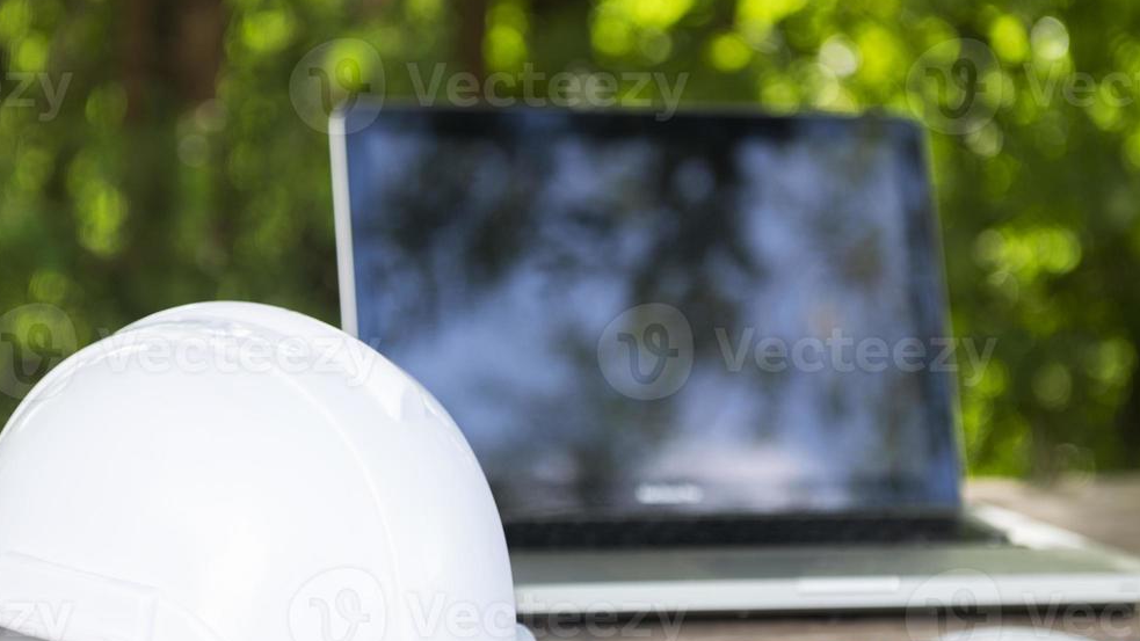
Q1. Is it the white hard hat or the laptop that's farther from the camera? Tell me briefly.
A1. The laptop, I'd say.

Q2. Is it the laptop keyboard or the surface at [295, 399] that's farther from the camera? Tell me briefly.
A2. The laptop keyboard, I'd say.

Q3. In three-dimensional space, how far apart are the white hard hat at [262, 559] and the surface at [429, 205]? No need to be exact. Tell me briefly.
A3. Around 0.4 meters, point to point.

